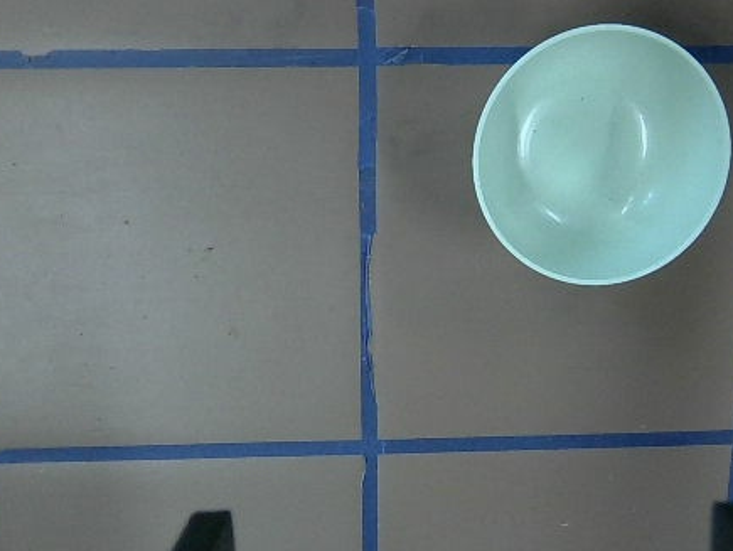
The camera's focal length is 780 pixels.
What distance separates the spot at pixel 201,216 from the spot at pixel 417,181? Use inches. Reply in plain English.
A straight line from the spot at pixel 201,216 to the spot at pixel 417,181 would be 5.1 inches long.

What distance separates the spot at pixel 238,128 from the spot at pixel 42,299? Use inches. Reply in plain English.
A straight line from the spot at pixel 238,128 to the spot at pixel 42,299 would be 6.2 inches long.

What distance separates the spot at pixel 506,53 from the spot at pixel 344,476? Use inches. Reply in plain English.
A straight line from the spot at pixel 506,53 to the spot at pixel 344,476 would be 11.0 inches long.

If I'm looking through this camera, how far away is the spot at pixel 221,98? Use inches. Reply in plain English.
The photo places the spot at pixel 221,98 at a depth of 17.6 inches.

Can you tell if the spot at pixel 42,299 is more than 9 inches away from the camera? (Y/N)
Y.

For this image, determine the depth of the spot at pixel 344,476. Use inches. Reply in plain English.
The depth of the spot at pixel 344,476 is 20.0 inches.

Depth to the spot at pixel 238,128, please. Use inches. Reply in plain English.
The distance between the lens and the spot at pixel 238,128 is 17.8 inches.

